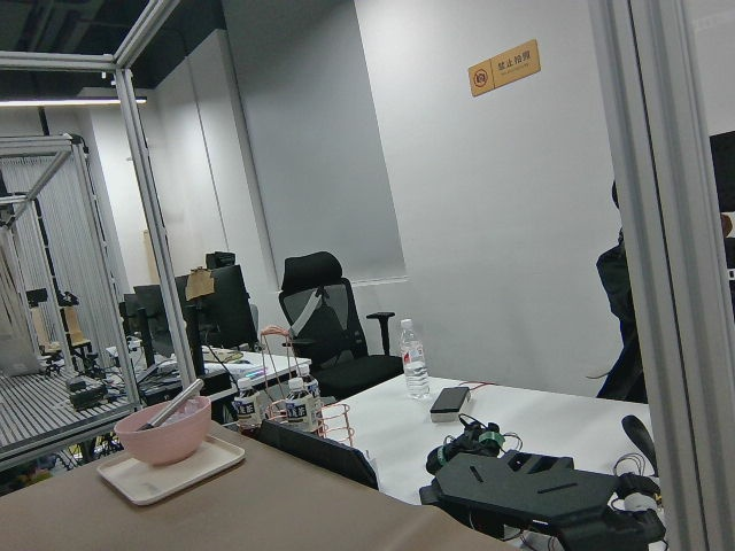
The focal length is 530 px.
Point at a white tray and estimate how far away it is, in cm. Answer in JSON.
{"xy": [144, 482], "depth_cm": 103.4}
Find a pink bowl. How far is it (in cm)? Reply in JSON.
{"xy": [167, 444], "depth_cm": 106.7}
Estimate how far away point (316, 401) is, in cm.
124.1
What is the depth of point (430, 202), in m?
3.16
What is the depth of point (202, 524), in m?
0.83
